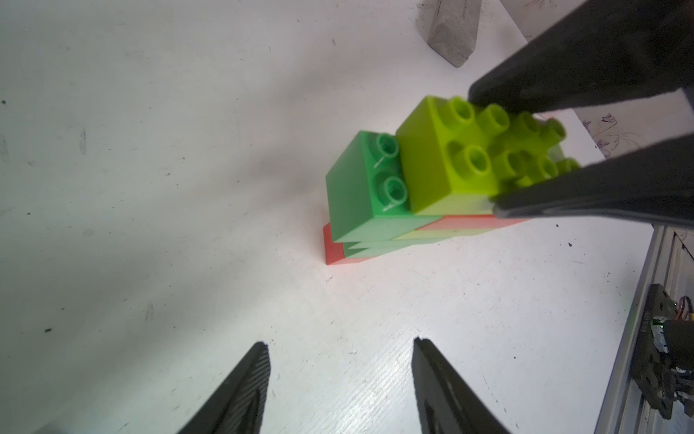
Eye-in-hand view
Relative to the camera, point [391, 186] sits at a depth of 0.09 metres.
Between point [72, 190] and point [254, 388], the lens is nearest to point [254, 388].
In this image, the depth of point [121, 412] is roughly 0.14 metres.
In the comparison between point [291, 134] and point [166, 294], the closer to the camera is point [166, 294].
Point [572, 391] lies at roughly 0.29 metres from the camera.
